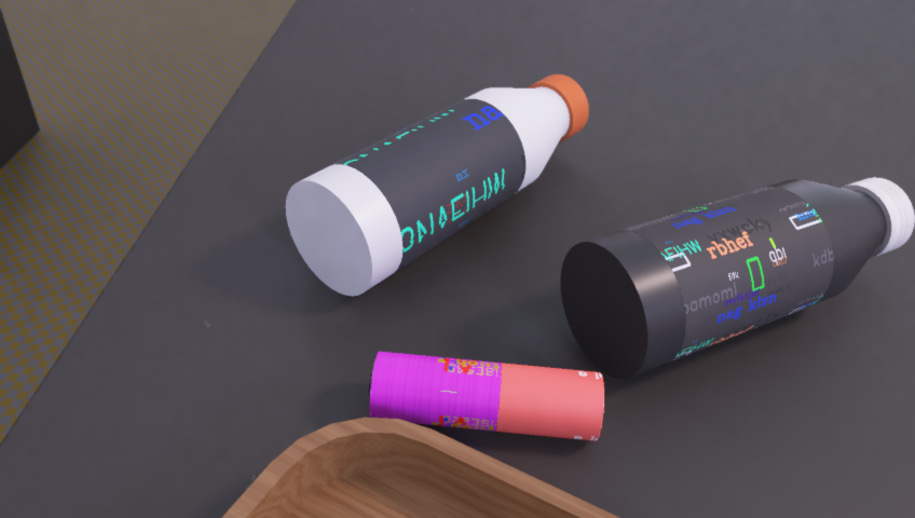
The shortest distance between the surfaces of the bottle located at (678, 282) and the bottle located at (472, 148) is 4.8 centimetres.
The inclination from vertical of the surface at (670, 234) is 87 degrees.
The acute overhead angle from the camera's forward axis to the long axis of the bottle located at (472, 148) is 38 degrees.
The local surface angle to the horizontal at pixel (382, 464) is 90 degrees.
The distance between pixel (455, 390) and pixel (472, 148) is 10.5 centimetres.
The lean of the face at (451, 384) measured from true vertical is 61 degrees.
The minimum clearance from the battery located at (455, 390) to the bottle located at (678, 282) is 1.1 centimetres.
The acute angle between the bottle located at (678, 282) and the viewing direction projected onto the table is 60 degrees.
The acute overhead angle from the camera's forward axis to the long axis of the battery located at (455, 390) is 88 degrees.
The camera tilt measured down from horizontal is 39 degrees.
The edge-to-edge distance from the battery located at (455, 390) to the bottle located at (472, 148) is 3.3 centimetres.
